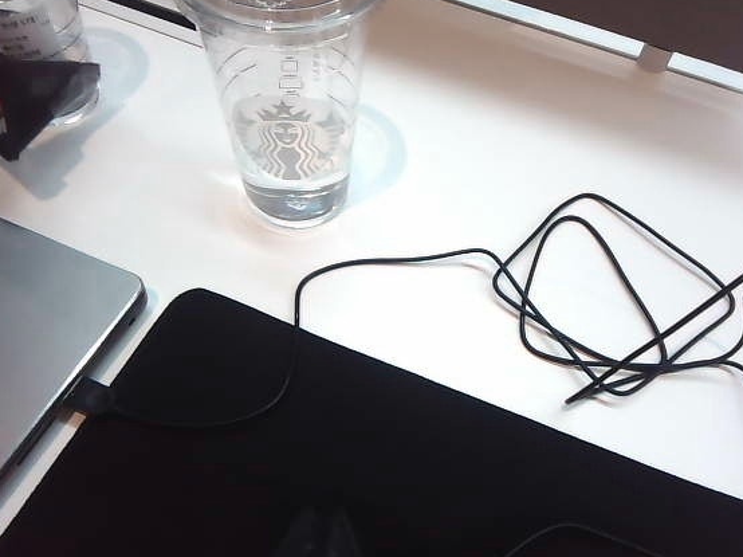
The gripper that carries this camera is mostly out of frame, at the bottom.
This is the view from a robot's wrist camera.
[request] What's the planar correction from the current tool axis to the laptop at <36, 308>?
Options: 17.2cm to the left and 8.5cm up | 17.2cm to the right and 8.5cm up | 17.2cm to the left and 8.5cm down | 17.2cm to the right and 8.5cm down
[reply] 17.2cm to the left and 8.5cm down
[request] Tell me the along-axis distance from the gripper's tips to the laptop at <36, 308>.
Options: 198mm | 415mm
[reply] 198mm
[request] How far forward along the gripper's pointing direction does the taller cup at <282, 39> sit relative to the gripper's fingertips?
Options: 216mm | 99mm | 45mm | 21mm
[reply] 216mm
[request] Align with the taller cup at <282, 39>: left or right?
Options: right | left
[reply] left
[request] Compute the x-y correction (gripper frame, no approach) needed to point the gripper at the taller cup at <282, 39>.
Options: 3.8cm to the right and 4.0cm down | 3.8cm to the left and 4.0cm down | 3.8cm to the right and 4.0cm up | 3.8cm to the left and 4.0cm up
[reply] 3.8cm to the left and 4.0cm up
